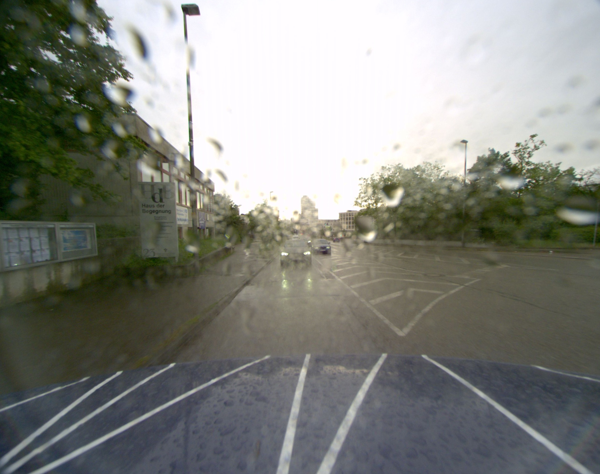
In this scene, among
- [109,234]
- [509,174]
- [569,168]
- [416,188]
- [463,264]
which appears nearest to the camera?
[109,234]

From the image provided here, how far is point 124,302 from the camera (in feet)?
19.5

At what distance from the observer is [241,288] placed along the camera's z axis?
295 inches

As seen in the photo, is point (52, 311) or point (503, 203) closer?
point (52, 311)

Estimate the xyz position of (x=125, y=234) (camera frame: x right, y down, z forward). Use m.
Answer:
(-7.43, -0.08, 9.98)

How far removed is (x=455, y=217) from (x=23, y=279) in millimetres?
29087

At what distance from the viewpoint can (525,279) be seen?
23.8ft

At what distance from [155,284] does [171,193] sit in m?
3.54

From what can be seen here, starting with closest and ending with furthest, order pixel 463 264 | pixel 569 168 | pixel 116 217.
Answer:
pixel 116 217, pixel 463 264, pixel 569 168

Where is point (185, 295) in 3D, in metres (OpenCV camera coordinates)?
(-3.27, 1.69, 6.61)

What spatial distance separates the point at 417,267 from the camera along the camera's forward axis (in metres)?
11.0

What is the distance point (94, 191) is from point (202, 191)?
12397mm

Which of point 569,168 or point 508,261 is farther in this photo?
point 569,168

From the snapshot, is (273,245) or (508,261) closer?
(508,261)

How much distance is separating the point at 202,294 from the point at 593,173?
31.7m

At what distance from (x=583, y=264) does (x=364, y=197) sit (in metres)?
41.0

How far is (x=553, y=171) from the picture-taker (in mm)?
20632

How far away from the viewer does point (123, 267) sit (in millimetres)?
8877

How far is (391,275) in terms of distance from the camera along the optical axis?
29.3 ft

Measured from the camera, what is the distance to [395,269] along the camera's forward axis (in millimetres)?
10552

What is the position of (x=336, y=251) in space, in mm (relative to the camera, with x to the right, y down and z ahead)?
(4034, 1634, 24461)

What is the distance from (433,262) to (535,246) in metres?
11.4

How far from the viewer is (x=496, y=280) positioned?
7228mm
